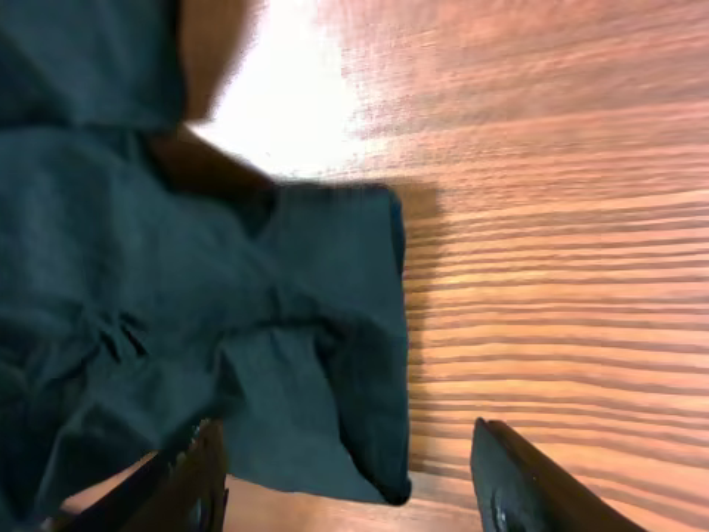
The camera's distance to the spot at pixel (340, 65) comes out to 18.6 centimeters.
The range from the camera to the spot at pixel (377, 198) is 19.3 centimeters.
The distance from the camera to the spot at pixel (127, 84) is 22.0 centimeters.
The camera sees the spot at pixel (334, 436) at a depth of 22.8 centimeters.
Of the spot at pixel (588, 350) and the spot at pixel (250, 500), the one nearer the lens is the spot at pixel (588, 350).
